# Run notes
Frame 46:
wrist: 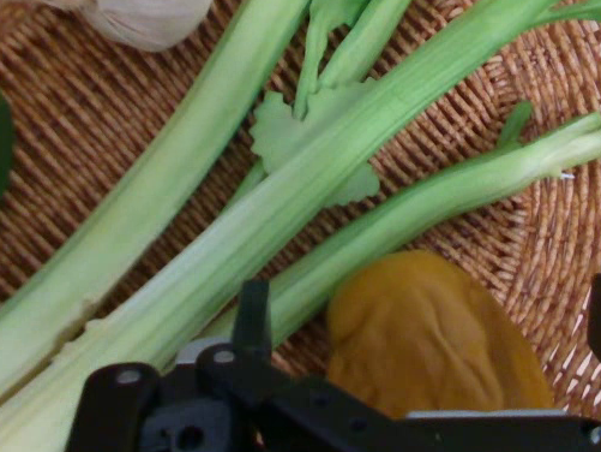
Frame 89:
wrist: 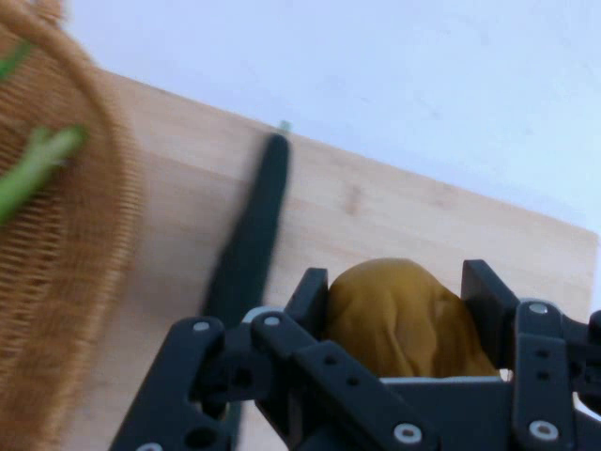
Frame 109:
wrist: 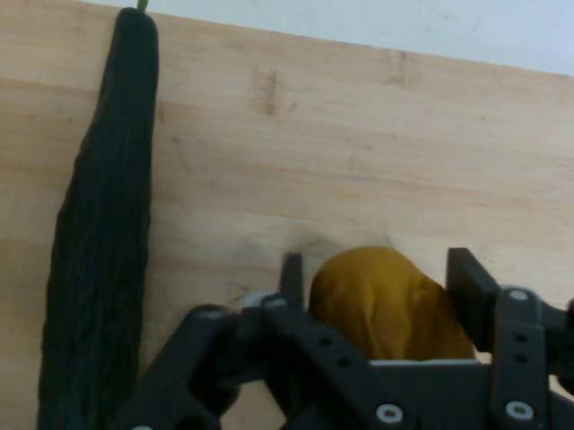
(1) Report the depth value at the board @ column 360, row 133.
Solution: Close to 10 inches.
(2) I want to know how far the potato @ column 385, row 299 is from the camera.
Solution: Around 7 inches.
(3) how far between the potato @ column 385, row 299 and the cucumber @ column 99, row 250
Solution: The distance is about 4 inches.
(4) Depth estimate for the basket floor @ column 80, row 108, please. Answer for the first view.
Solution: Maybe 9 inches.
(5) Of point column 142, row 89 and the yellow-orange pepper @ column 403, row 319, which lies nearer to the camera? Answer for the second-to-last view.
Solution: I'd say the yellow-orange pepper @ column 403, row 319.
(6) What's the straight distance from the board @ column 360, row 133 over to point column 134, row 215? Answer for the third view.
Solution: roughly 4 inches
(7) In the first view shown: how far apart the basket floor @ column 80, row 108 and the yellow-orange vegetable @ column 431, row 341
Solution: Around 5 inches, point to point.
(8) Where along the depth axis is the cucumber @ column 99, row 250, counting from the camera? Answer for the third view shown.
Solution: Close to 8 inches.
